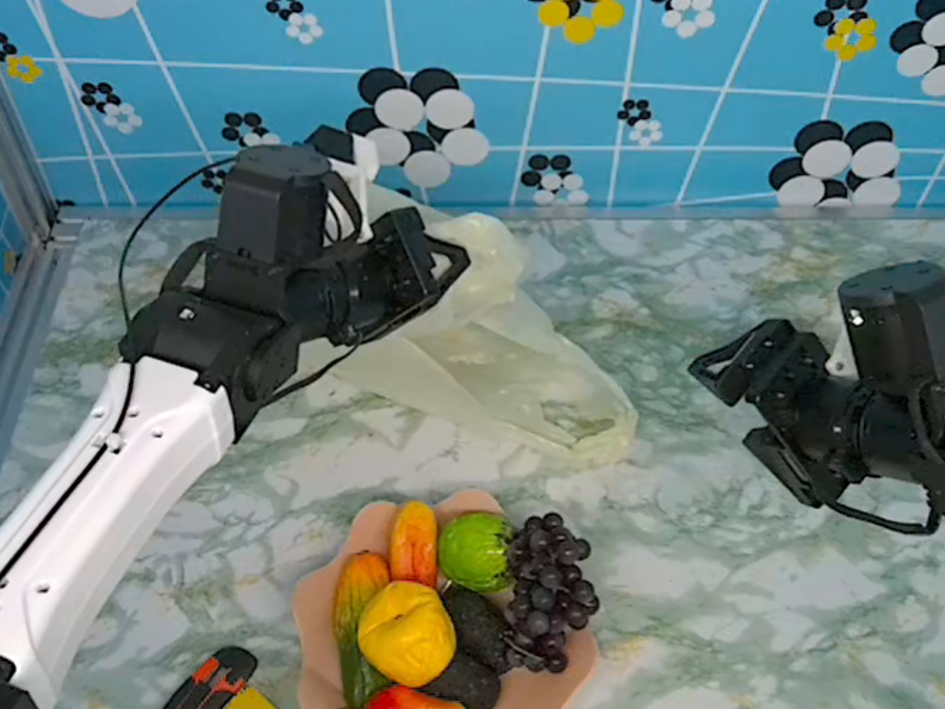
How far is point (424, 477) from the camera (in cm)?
101.2
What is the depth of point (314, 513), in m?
0.984
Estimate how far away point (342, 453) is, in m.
1.029
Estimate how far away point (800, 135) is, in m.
1.187
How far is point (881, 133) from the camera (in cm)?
118.2
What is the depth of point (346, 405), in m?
1.061
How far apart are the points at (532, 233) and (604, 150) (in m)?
0.129
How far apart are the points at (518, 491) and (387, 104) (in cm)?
45.7
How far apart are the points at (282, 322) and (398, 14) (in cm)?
55.9
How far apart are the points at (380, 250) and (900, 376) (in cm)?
33.5
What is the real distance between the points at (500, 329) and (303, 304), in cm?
38.7
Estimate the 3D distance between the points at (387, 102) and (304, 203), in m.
0.575
